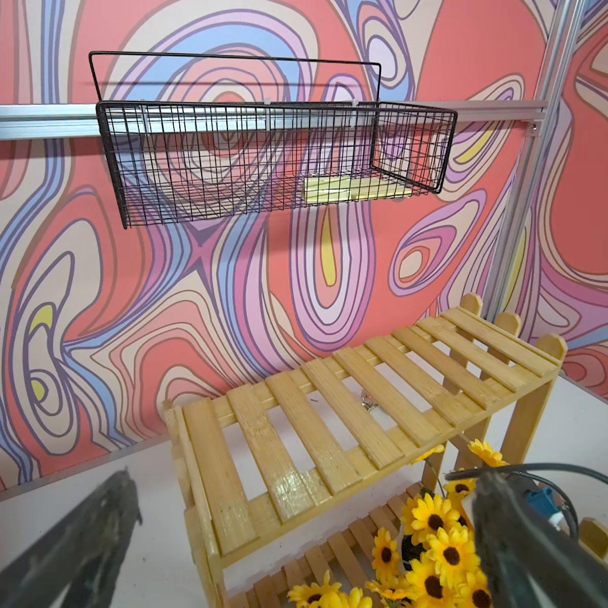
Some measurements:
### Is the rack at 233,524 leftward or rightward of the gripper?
left

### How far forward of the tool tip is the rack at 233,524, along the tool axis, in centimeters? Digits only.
4.1

